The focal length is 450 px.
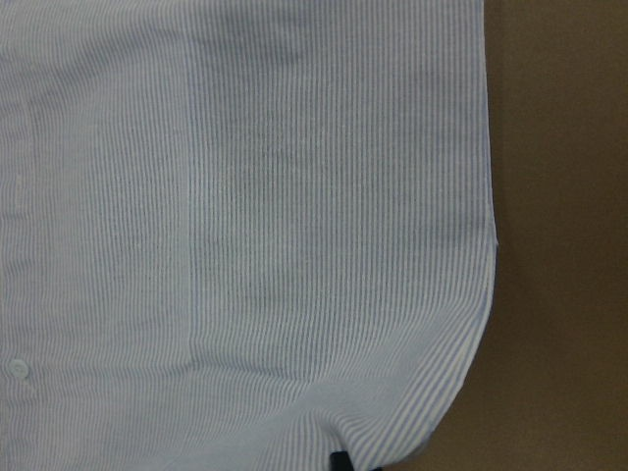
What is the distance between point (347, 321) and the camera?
223mm

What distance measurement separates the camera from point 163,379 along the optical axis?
0.813ft

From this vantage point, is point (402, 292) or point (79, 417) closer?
point (402, 292)

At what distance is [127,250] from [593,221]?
0.765 ft

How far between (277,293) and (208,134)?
0.296 feet

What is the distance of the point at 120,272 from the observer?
0.252 m

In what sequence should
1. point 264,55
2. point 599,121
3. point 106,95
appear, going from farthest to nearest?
point 106,95
point 264,55
point 599,121

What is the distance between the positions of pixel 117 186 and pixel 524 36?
0.218 m

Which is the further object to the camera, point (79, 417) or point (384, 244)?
point (79, 417)

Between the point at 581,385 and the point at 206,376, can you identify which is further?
the point at 206,376

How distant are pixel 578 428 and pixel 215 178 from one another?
21.1cm

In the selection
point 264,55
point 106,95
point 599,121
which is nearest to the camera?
point 599,121

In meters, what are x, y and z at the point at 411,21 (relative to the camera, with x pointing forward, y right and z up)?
(0.213, 0.045, 0.100)

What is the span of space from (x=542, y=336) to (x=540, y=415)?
3.7 centimetres

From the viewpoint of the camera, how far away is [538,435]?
210 millimetres

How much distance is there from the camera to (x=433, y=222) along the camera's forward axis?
21.5cm

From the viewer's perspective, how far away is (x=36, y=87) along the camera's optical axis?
0.860ft

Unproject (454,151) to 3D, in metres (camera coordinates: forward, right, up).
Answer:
(0.212, 0.065, 0.039)

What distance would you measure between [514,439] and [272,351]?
0.402ft

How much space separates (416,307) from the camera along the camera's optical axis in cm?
21.5

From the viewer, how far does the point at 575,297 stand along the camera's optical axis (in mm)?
204

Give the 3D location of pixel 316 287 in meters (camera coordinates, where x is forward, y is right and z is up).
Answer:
(0.227, 0.001, -0.027)

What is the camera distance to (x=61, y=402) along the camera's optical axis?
0.264 metres
